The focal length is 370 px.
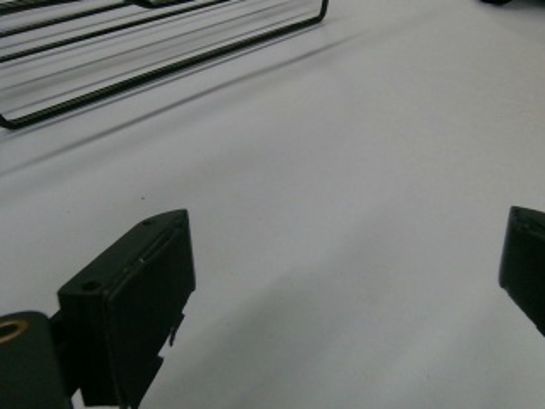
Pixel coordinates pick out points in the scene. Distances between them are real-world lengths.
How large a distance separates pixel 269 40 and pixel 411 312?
185 millimetres

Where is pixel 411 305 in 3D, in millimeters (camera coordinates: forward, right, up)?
(135, 53, -39)

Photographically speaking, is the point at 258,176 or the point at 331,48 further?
the point at 331,48

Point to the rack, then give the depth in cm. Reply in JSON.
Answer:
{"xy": [118, 58], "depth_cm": 21.9}

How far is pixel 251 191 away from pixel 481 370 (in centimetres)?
11.3

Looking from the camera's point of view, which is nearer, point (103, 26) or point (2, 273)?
point (2, 273)

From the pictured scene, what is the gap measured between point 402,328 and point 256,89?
14.4cm

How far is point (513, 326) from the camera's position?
0.131 metres

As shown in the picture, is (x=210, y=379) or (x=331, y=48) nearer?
(x=210, y=379)

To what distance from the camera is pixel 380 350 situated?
126mm

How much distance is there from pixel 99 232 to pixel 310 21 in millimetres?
189

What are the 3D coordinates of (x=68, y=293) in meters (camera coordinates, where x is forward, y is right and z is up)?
(0.065, -0.034, -0.015)

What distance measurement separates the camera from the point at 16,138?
18.1 centimetres

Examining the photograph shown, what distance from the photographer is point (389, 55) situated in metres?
0.231

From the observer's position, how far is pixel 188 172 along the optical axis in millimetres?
171

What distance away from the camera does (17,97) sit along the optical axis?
0.646 feet

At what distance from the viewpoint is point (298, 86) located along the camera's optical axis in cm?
20.9

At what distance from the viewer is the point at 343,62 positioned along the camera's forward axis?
0.225 m
